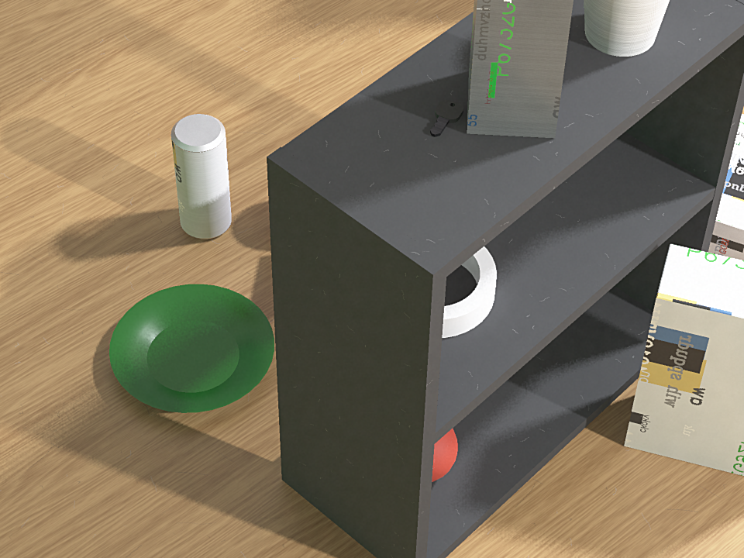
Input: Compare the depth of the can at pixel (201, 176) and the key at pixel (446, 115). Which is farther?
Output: the can
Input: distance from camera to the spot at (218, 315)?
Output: 167 cm
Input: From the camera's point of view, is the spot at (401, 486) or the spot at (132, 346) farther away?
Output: the spot at (132, 346)
